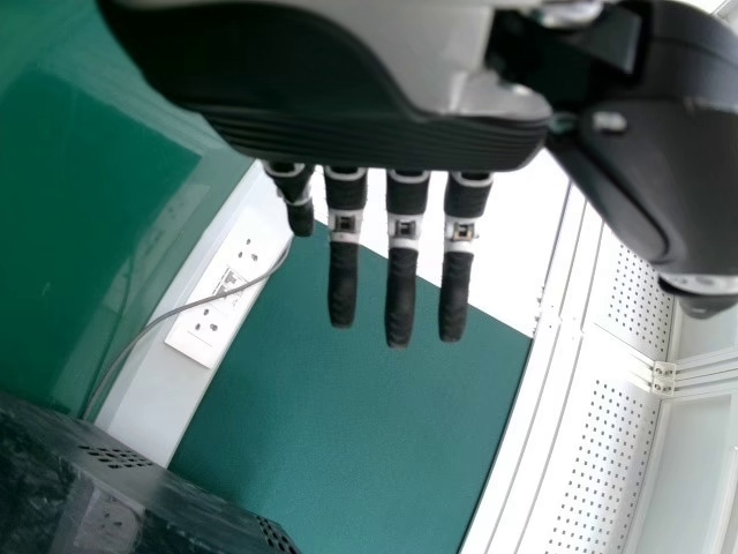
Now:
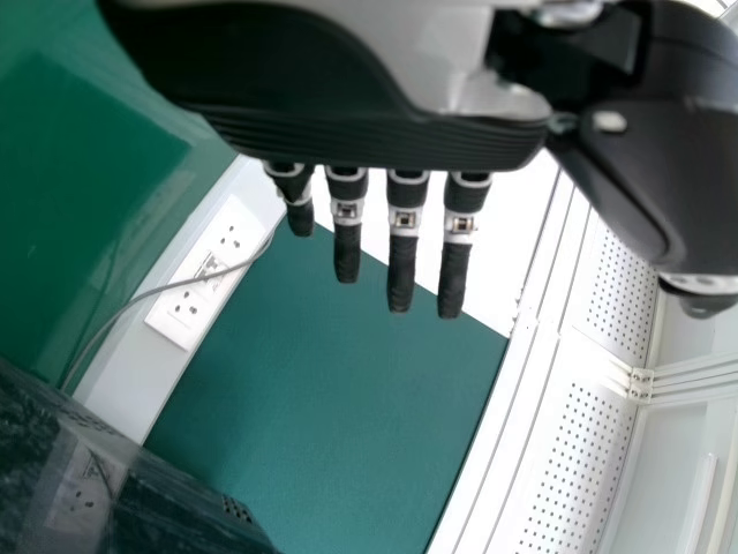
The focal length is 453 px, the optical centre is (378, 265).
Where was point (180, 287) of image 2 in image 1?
[199, 305]
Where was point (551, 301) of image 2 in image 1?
[573, 298]
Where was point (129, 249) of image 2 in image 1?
[146, 270]
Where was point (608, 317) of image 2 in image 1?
[629, 312]
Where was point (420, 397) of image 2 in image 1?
[446, 403]
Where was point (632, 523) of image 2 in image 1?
[659, 518]
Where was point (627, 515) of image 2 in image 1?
[654, 510]
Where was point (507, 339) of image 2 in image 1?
[531, 339]
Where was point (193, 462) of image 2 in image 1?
[221, 480]
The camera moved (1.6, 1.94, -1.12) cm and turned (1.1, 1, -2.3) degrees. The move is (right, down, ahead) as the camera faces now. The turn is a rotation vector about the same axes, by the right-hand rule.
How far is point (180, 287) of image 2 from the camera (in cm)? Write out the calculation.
Match in image 1: (199, 305)
Lens distortion: too large to triangulate
Depth ≈ 46.8 cm
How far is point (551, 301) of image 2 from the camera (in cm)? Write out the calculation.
Match in image 1: (573, 298)
Lens distortion: too large to triangulate
Depth ≈ 67.5 cm
